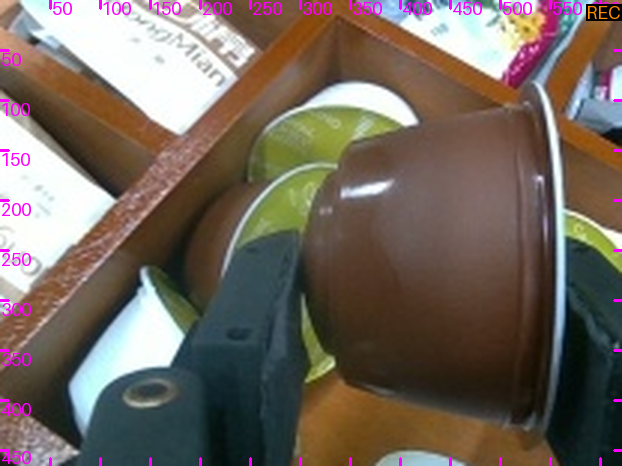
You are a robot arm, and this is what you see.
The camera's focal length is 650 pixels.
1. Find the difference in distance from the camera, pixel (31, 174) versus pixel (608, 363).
Approx. 8.6 cm.
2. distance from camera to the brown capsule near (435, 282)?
Approx. 8.1 cm.
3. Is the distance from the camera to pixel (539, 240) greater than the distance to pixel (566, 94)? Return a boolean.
False
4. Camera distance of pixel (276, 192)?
Approx. 13.9 cm.
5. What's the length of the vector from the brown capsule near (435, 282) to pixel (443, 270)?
Approx. 0.2 cm.
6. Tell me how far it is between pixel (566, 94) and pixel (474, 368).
Approx. 11.8 cm.
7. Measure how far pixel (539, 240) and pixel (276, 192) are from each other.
Approx. 7.2 cm.
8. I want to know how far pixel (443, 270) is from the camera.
Approx. 8.1 cm.
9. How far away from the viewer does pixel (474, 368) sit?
Approx. 8.1 cm.
